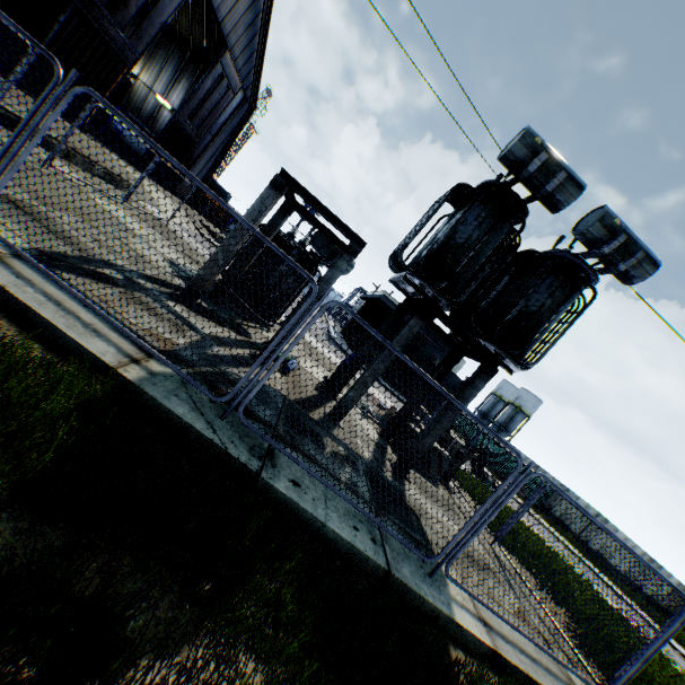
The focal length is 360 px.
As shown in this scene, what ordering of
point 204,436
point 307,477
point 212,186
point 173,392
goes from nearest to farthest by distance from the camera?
1. point 204,436
2. point 173,392
3. point 307,477
4. point 212,186

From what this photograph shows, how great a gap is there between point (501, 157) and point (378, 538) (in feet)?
25.2

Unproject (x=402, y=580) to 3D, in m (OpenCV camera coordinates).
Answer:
(0.76, 3.00, 4.52)

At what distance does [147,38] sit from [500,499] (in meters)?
26.5

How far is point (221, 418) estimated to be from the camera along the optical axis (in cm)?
469

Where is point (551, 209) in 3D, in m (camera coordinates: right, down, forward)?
(4.56, -2.89, 7.87)

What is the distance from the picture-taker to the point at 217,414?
475 centimetres

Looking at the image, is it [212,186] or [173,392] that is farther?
[212,186]

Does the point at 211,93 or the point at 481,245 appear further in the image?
the point at 211,93

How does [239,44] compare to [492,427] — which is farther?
[492,427]

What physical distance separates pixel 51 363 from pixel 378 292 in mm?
64731

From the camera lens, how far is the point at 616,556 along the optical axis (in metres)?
32.0

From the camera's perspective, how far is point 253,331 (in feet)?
35.1

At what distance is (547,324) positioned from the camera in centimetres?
867

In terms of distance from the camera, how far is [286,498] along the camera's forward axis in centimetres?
429

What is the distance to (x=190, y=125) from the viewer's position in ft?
90.1

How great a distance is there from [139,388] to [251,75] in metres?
34.6

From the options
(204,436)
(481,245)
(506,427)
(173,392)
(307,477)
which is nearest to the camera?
(204,436)

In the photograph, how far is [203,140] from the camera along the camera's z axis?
30.7m

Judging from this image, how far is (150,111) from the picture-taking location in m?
34.3

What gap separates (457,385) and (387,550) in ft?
109

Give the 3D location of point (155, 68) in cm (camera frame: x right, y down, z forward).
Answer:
(-1706, -2498, 3323)

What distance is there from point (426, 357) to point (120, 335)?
108 ft
